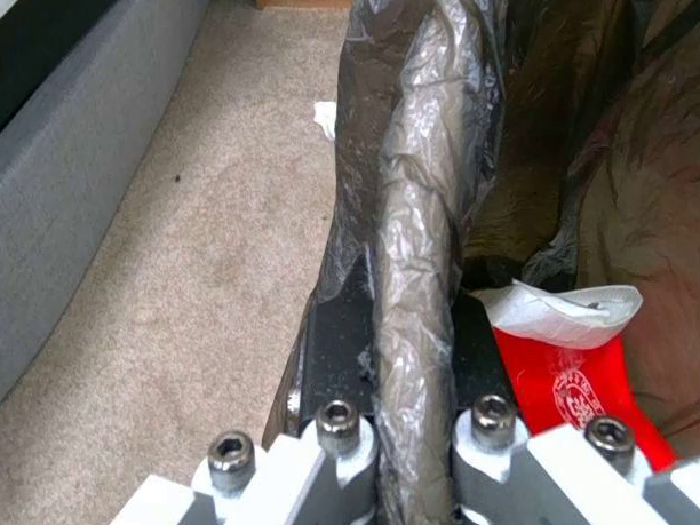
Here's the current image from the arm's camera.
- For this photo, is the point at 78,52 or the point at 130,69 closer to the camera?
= point at 78,52
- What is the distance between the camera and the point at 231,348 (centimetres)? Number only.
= 72.0
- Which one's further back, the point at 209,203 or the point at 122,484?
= point at 209,203
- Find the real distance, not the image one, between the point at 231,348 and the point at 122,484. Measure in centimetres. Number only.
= 17.3
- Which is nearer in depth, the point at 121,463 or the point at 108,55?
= point at 121,463
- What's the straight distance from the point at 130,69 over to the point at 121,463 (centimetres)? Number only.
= 46.4
